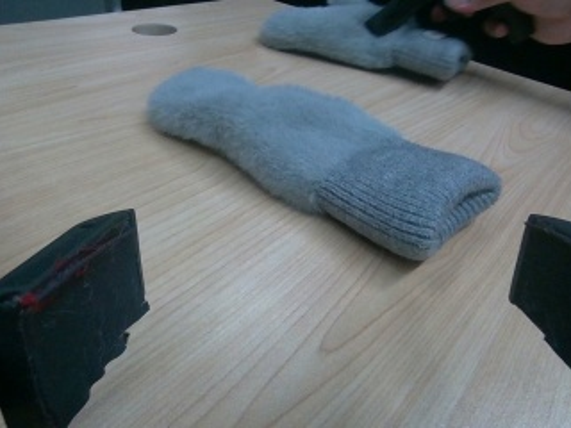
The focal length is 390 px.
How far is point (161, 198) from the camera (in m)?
0.208
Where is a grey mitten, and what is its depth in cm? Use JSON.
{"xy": [329, 159], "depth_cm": 20.6}
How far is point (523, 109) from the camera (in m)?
0.362
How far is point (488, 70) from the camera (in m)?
0.446
